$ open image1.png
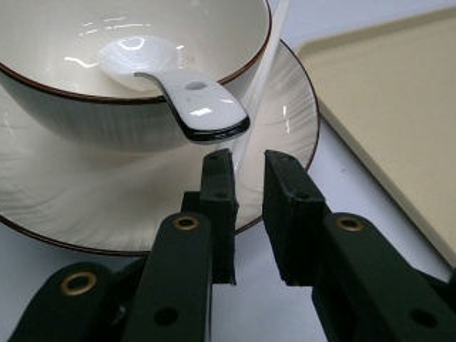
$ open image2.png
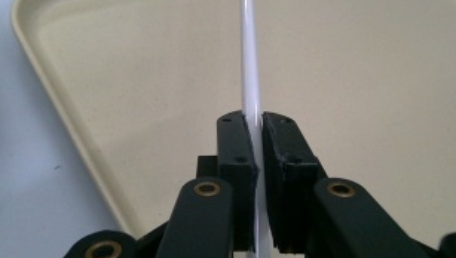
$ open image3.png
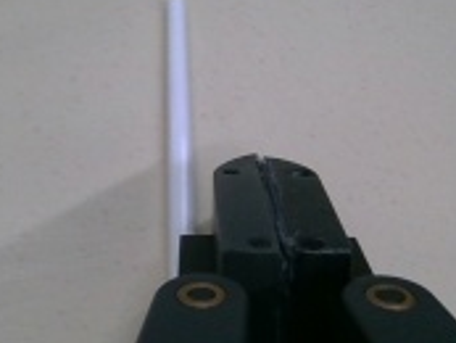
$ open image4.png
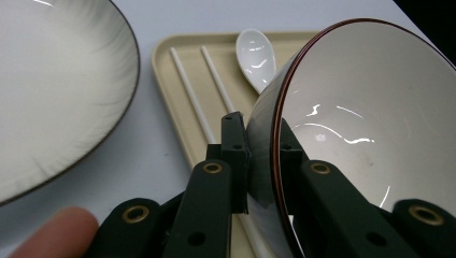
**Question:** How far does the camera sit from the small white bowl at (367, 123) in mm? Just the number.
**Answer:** 170

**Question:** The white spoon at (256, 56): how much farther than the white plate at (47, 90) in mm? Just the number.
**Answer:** 64

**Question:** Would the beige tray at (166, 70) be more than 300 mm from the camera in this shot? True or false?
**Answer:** False.

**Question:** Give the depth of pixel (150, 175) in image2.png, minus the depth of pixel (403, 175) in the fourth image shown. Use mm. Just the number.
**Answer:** -21

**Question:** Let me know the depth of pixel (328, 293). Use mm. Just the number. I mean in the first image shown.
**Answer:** 71

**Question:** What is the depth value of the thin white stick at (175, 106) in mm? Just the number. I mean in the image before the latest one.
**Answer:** 120

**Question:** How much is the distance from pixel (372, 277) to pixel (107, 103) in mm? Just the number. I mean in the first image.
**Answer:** 84

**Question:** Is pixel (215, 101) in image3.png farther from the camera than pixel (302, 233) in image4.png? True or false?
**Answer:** True.

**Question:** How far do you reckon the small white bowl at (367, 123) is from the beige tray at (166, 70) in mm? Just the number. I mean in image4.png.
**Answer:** 159

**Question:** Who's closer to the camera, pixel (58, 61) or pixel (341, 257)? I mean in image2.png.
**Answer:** pixel (341, 257)

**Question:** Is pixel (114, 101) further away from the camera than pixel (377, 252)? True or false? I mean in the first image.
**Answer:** True.

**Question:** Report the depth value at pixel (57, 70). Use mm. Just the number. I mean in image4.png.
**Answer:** 160

